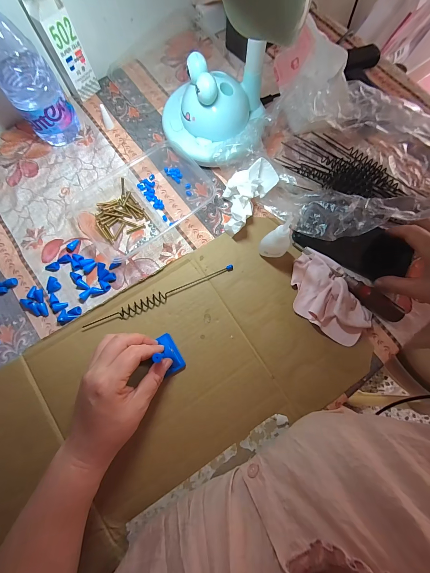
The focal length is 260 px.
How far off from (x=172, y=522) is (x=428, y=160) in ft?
1.83

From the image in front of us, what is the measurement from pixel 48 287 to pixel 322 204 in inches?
14.42

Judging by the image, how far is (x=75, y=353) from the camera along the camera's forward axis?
0.31 metres

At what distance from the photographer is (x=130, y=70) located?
424mm

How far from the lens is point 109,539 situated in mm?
266

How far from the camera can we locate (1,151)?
0.39 m

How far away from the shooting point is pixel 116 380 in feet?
0.78

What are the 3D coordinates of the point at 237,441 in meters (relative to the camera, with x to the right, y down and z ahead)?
(0.025, 0.175, 0.288)

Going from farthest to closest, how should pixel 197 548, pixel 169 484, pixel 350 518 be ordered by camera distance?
pixel 169 484, pixel 197 548, pixel 350 518

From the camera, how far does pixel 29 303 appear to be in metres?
0.32

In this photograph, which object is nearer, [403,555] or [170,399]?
[403,555]

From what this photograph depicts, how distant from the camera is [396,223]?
344 millimetres

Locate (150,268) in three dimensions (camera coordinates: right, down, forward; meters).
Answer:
(-0.085, -0.024, 0.335)

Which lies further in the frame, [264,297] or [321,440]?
[264,297]

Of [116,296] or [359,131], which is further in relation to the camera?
[359,131]

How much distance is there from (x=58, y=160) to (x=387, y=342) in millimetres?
524

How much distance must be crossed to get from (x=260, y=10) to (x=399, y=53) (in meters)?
1.10

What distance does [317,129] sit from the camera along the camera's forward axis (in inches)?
15.19

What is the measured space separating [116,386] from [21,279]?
0.691 ft

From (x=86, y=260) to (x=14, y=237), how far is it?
0.359 ft

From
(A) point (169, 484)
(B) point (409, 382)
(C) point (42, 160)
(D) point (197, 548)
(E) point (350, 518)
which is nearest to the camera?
(E) point (350, 518)

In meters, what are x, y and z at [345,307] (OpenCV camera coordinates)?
(0.157, 0.025, 0.307)

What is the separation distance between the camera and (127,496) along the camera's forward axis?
27.7 cm
